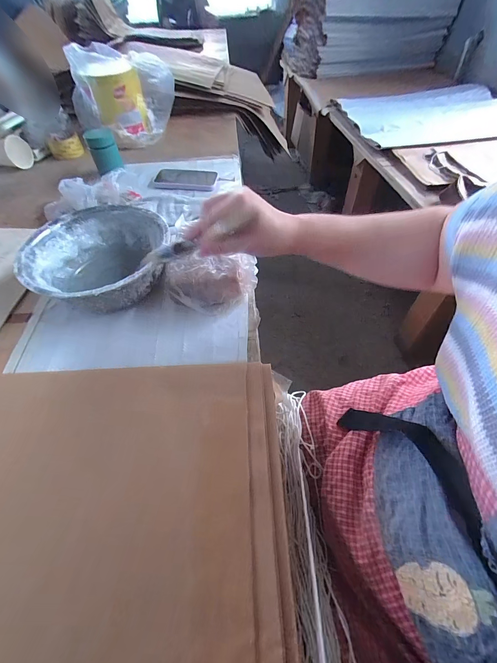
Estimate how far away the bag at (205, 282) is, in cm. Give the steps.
Edge pixels: (164, 278), (257, 283)
Physical size ≈ 14.2 cm
Size in the image = √((257 − 164)² + (283 − 278)²) = 93 px
Focal length ≈ 280 px
Distance = focal length × physical size / size in the image = 280 × 14.2 / 93 = 42.8 cm
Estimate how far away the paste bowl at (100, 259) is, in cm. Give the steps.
Edge pixels: (13, 266), (163, 266)
Physical size ≈ 24.5 cm
Size in the image = 163 − 13 = 150 px
Distance = focal length × physical size / size in the image = 280 × 24.5 / 150 = 45.7 cm
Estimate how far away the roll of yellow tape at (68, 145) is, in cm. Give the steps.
Edge pixels: (48, 147), (83, 147)
Physical size ≈ 10.2 cm
Size in the image = 83 − 48 = 35 px
Distance = focal length × physical size / size in the image = 280 × 10.2 / 35 = 81.6 cm
